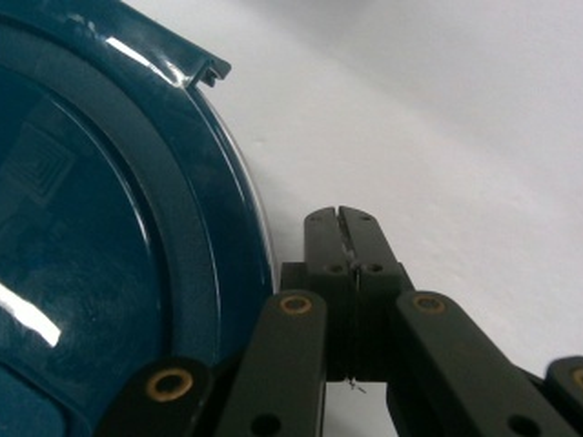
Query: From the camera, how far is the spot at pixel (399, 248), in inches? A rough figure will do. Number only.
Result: 5
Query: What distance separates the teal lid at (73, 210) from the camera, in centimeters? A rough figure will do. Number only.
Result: 11
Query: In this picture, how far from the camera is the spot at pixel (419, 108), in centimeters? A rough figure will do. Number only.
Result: 14
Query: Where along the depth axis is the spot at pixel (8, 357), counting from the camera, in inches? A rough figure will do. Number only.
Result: 5
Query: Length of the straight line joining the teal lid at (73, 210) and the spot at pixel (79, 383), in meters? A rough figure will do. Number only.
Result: 0.05
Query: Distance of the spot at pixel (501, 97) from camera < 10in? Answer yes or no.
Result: Yes.
